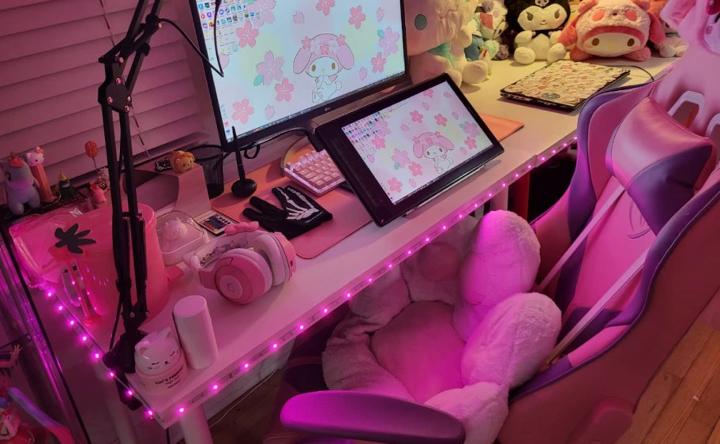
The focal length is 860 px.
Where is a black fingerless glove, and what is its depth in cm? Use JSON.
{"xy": [290, 213], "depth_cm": 187.4}
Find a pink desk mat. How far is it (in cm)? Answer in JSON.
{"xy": [331, 201], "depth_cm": 193.8}
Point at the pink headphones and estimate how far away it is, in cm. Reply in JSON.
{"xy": [244, 262], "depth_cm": 159.1}
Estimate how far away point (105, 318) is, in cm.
162.3
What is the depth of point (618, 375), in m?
1.534
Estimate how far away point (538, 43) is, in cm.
267.0
